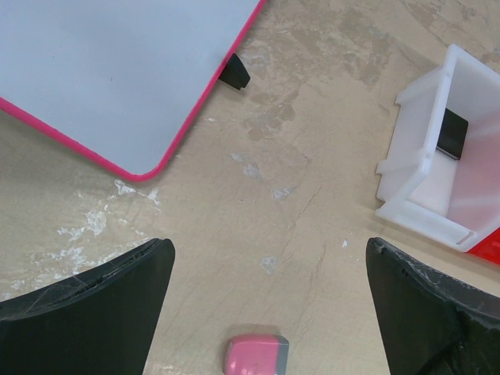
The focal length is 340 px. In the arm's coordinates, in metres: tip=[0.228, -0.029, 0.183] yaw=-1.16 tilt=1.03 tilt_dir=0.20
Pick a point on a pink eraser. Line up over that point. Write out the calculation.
Pink eraser: at (256, 357)
Spot straight below the gripper: (211, 244)
Error right in the picture ≈ 0.038 m
Error up in the picture ≈ -0.096 m
Picture right, in the arm's axes = (cos(yaw), sin(yaw)) = (cos(-1.16), sin(-1.16)) = (0.399, -0.917)
Picture up, in the arm's axes = (-sin(yaw), cos(yaw)) = (0.917, 0.399)
Move = error right × picture right + error up × picture up = 0.038 × (0.399, -0.917) + (-0.096) × (0.917, 0.399) = (-0.073, -0.073) m
New position = tip + move = (0.228, -0.029) + (-0.073, -0.073) = (0.155, -0.102) m
Length of the move = √((-0.073)² + (-0.073)²) = 0.103 m
Lined up already (within 0.02 m)? 0.103 ≥ 0.02, so no
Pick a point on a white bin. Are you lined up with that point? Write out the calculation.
White bin: at (449, 198)
Spot straight below the gripper: (211, 244)
Error right in the picture ≈ 0.282 m
Error up in the picture ≈ 0.055 m
Picture right, in the arm's axes = (cos(yaw), sin(yaw)) = (cos(-1.16), sin(-1.16)) = (0.399, -0.917)
Picture up, in the arm's axes = (-sin(yaw), cos(yaw)) = (0.917, 0.399)
Move = error right × picture right + error up × picture up = 0.282 × (0.399, -0.917) + 0.055 × (0.917, 0.399) = (0.163, -0.237) m
New position = tip + move = (0.228, -0.029) + (0.163, -0.237) = (0.391, -0.266) m
Length of the move = √(0.163² + (-0.237)²) = 0.288 m
Lined up (within 0.02 m)? 0.288 ≥ 0.02, so no
